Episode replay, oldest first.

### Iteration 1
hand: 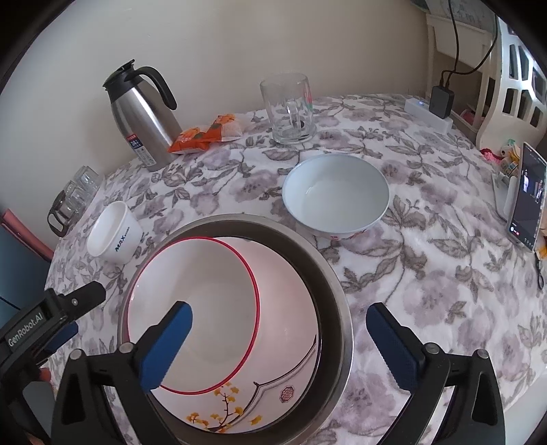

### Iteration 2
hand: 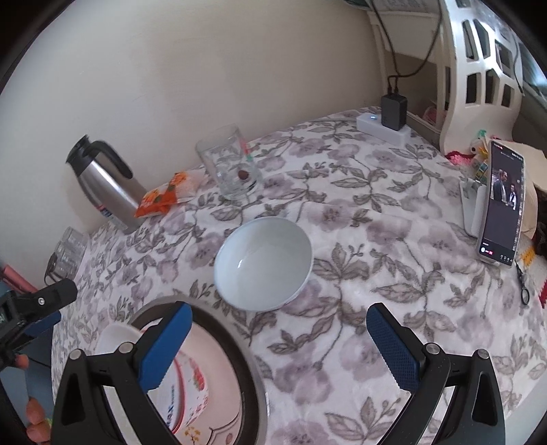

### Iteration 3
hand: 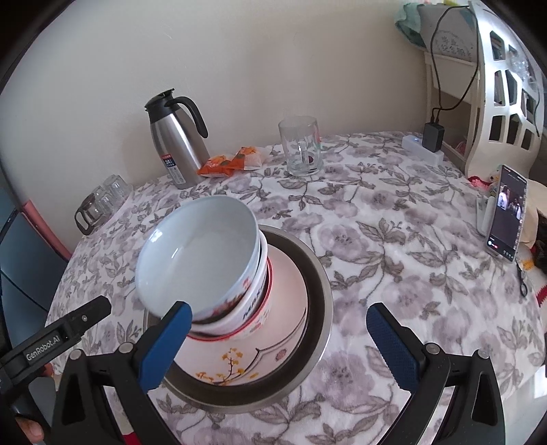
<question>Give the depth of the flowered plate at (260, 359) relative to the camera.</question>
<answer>0.191 m</answer>
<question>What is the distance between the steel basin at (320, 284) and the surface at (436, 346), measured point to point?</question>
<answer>0.152 m</answer>
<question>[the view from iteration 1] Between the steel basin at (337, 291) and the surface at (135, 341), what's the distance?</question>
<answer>0.197 m</answer>
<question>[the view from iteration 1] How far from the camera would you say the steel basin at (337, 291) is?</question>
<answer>0.150 m</answer>
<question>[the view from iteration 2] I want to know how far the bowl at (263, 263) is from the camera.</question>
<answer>0.255 m</answer>
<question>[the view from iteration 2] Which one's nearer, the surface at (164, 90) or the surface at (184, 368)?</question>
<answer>The surface at (184, 368)</answer>
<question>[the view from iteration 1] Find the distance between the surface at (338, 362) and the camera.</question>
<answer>0.125 m</answer>
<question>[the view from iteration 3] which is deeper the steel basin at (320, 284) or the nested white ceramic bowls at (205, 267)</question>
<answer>The steel basin</answer>
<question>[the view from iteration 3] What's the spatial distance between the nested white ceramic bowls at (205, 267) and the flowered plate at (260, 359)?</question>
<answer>0.111 m</answer>
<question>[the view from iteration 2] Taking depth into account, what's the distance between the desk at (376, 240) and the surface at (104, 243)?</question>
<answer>0.699 m</answer>
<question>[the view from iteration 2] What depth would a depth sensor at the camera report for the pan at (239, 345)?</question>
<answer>0.173 m</answer>
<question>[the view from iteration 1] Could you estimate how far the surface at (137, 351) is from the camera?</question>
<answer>0.061 m</answer>
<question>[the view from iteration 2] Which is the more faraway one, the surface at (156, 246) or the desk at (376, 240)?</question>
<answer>The surface at (156, 246)</answer>
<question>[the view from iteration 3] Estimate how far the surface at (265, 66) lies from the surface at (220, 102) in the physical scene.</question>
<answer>0.167 m</answer>
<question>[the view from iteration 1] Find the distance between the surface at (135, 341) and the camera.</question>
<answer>0.157 m</answer>
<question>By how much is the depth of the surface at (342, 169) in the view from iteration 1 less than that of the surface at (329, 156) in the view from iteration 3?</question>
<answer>0.231 m</answer>
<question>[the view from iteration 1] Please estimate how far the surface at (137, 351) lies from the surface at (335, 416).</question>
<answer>0.183 m</answer>
